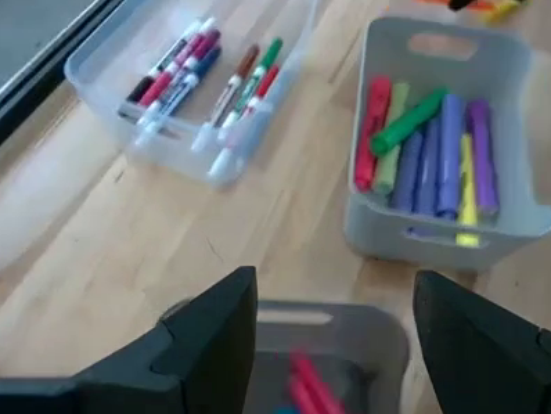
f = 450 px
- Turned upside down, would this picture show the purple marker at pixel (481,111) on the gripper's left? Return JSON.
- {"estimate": "yes"}
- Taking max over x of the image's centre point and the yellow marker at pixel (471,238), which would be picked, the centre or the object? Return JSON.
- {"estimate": "the object"}
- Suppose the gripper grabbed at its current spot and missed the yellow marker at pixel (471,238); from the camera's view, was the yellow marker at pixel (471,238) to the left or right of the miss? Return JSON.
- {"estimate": "right"}
